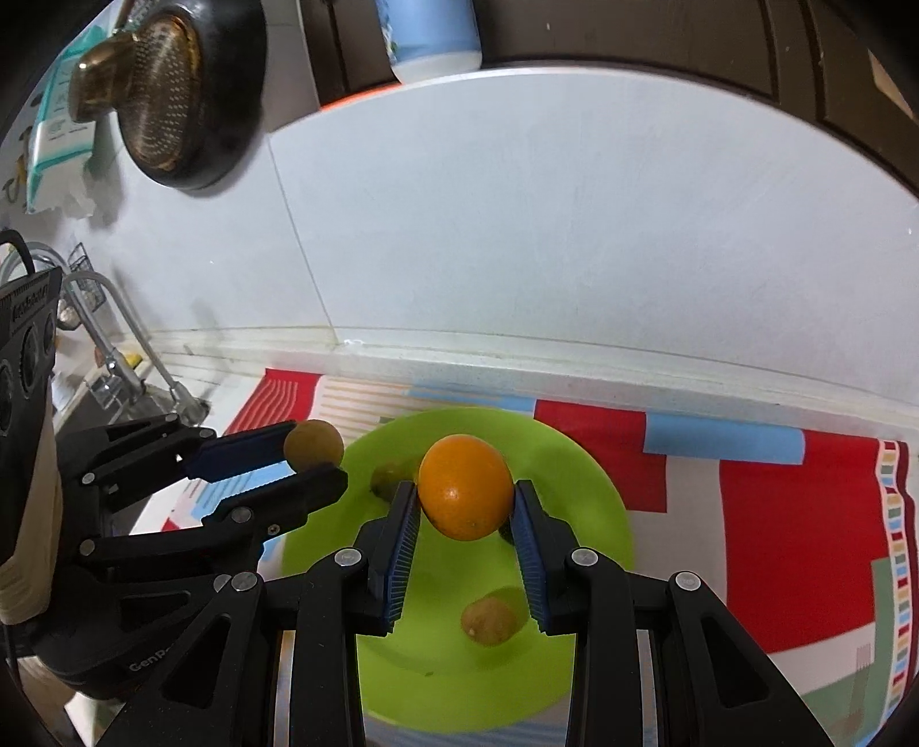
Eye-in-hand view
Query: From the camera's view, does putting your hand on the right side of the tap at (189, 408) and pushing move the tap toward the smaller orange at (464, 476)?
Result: no
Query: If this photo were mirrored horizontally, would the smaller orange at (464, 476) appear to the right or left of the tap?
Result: left
